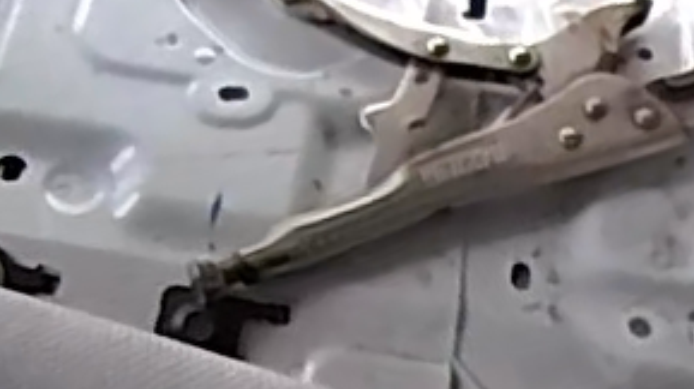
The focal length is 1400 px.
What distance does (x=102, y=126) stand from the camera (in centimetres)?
49.8

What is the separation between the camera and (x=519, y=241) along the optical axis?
502 mm

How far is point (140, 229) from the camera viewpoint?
48.0cm

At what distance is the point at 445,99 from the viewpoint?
1.727 feet

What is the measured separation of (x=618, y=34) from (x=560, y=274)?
104mm

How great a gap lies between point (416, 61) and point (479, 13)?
5.9 cm

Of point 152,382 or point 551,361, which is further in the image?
point 551,361

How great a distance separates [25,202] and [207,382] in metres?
0.315

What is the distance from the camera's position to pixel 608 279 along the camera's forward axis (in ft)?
1.609

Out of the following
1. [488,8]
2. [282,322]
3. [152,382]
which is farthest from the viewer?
[488,8]

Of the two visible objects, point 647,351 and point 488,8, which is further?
point 488,8

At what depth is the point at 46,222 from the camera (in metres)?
0.478

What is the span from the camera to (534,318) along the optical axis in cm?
48.3

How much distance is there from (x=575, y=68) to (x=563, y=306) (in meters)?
0.093

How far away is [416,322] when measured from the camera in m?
0.474

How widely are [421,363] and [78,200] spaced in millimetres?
132

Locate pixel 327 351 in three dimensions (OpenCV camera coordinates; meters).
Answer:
(-0.007, 0.053, 0.470)

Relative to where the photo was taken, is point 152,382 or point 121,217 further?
point 121,217

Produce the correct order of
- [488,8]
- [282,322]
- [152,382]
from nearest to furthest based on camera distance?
1. [152,382]
2. [282,322]
3. [488,8]

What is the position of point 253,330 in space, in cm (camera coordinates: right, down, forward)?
(-3.2, 4.6, 46.9)

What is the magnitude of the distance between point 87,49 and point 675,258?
0.224m

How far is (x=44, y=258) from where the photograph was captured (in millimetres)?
471

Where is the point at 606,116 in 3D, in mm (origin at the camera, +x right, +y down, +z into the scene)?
(92, -28, 507)
